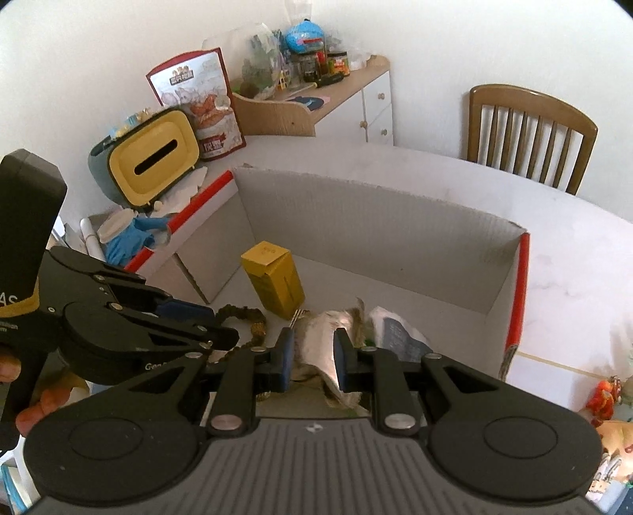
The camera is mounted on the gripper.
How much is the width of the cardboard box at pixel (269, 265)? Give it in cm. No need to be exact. 4 cm.
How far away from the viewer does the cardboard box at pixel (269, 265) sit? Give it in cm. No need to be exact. 24 cm.
